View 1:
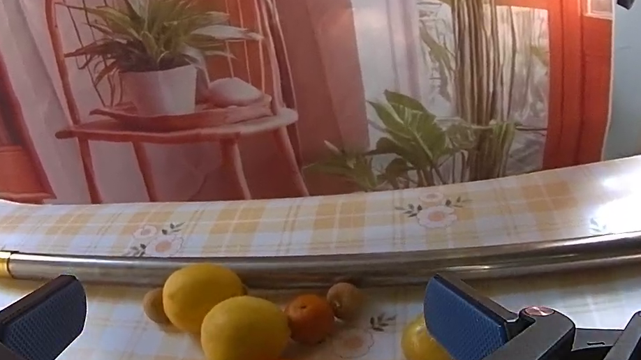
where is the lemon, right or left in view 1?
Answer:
left
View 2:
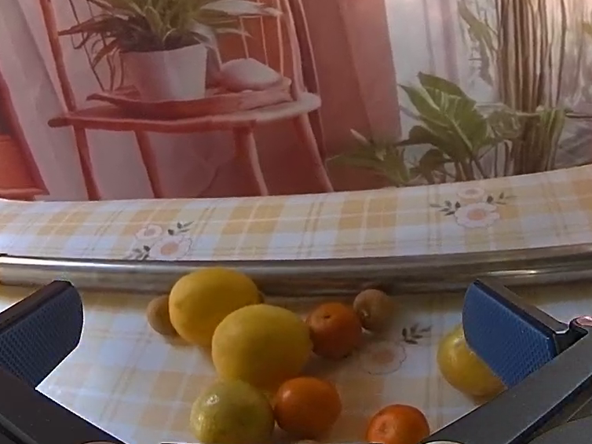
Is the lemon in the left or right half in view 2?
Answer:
left
